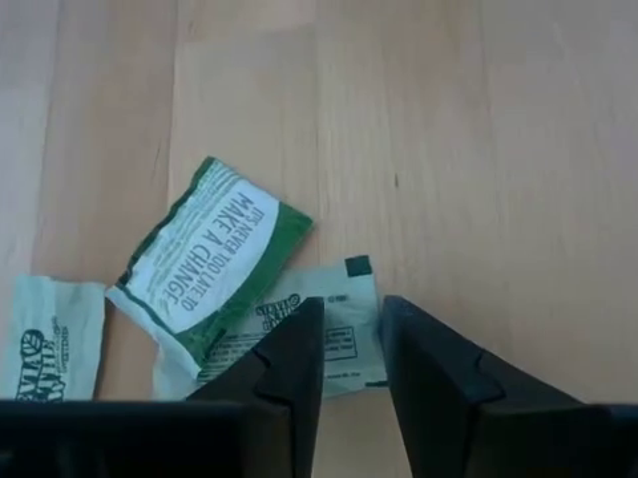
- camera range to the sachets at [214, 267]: 107 millimeters
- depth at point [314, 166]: 107 millimeters
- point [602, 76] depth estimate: 94 millimeters
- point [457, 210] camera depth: 97 millimeters
